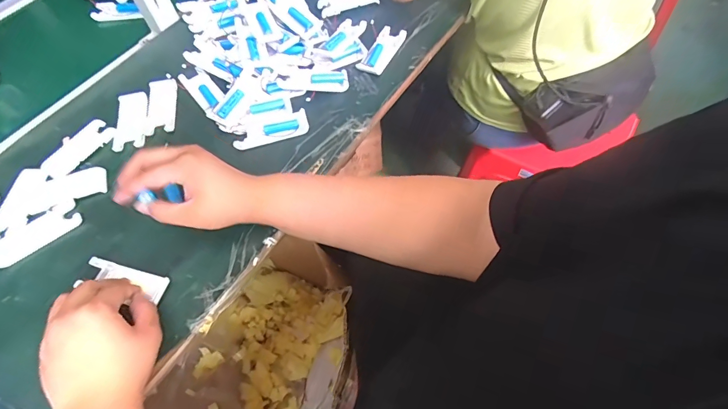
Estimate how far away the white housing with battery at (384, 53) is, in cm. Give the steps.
Edge pixels: (402, 29), (370, 73)
Real span ≈ 8.6 cm
Span in the image = sqrt((402 - 370)^2 + (73 - 29)^2) = 54 px
Focal length ≈ 390 px
Distance = focal length * real span / span in the image = 390 * 8.6 / 54 = 62.1 cm
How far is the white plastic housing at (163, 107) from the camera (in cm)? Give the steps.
Edge pixels: (158, 80), (153, 134)
Real span ≈ 8.0 cm
Span in the image = sqrt((158 - 153)^2 + (134 - 80)^2) = 54 px
Distance = focal length * real span / span in the image = 390 * 8.0 / 54 = 57.8 cm
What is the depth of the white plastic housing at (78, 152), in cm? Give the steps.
Edge pixels: (45, 172), (105, 123)
Real span ≈ 10.9 cm
Span in the image = sqrt((105 - 45)^2 + (172 - 123)^2) = 77 px
Distance = focal length * real span / span in the image = 390 * 10.9 / 77 = 55.2 cm
